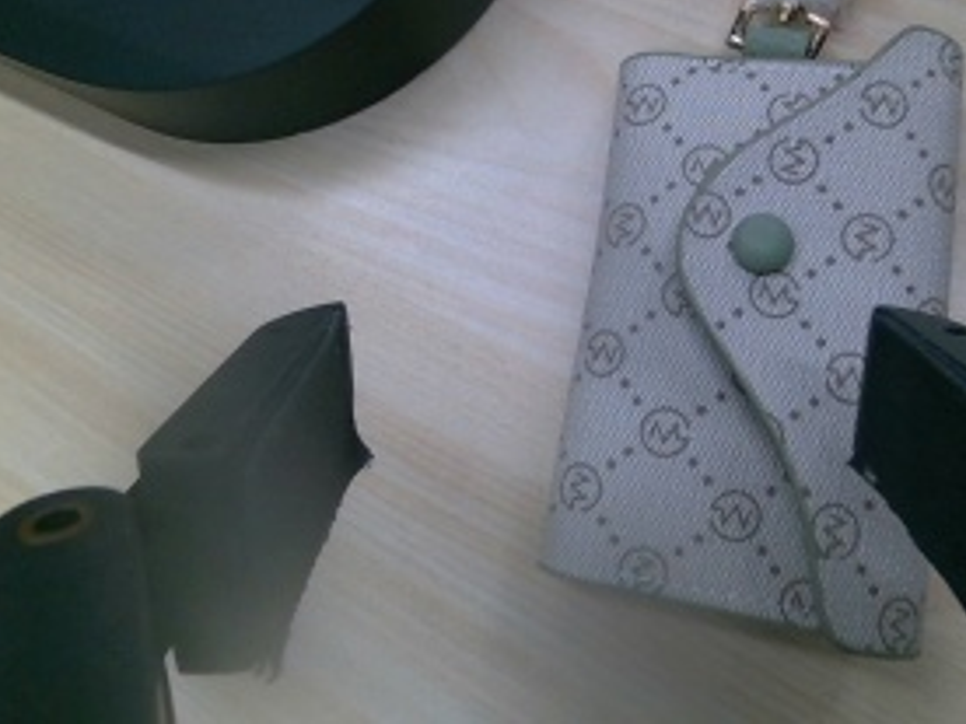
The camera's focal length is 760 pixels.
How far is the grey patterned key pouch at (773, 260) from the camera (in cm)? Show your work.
Physical size ≈ 6.0 cm
Edge pixels: (599, 236), (945, 285)
Size in pixels = √((945 − 599)² + (285 − 236)²) = 349 px
Depth = focal length × physical size ÷ size in pixels = 760 × 6.0 ÷ 349 = 13.1 cm
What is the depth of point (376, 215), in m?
0.17
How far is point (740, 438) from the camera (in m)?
0.13
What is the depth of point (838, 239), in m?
0.13
